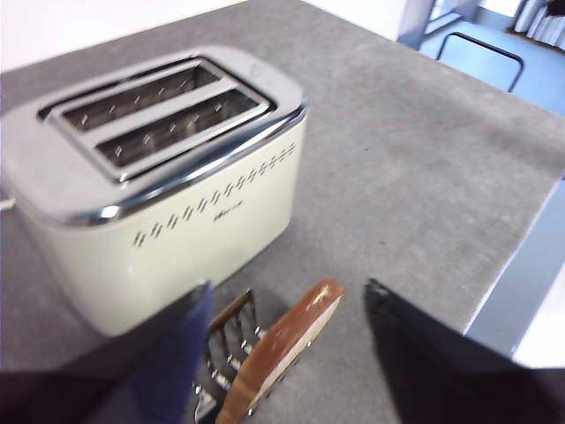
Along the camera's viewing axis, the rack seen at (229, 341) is 15.3 in out.
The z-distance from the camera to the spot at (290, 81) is 15.1 in.
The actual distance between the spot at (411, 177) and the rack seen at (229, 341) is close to 14.0 in.
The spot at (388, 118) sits 27.0 in from the camera.
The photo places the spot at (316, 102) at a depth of 27.4 in.
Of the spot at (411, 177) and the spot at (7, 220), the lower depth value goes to the spot at (7, 220).
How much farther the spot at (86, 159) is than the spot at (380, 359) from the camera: 6.4 in.
